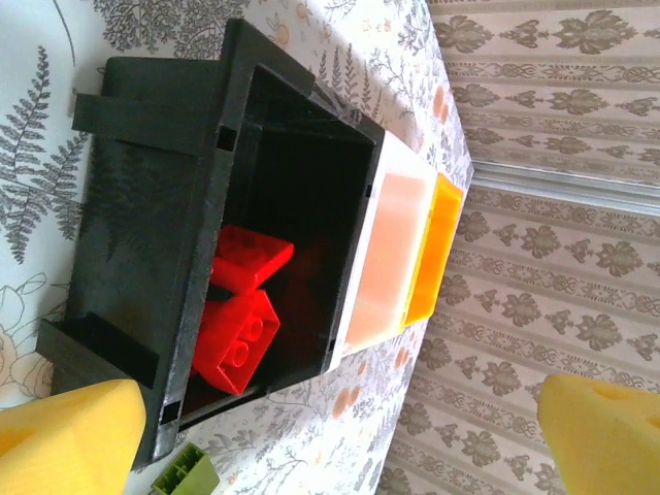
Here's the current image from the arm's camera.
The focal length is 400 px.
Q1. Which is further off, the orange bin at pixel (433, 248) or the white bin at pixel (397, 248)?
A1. orange bin

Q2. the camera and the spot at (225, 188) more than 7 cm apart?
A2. Yes

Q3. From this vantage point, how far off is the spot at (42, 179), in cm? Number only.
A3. 15.1

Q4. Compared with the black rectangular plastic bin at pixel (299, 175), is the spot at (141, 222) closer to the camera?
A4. Yes

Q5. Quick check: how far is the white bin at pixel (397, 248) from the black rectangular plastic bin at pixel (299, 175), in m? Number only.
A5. 0.129

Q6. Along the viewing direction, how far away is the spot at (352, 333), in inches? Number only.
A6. 13.7

